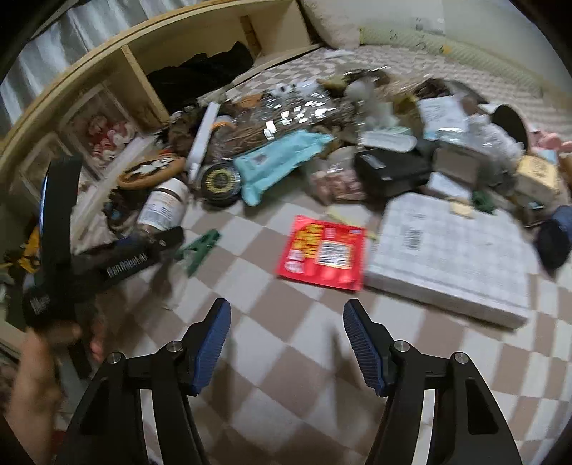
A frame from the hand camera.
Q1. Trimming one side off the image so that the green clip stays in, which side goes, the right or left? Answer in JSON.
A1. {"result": "right"}

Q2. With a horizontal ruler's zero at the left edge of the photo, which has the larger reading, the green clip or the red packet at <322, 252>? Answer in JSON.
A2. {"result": "the red packet"}

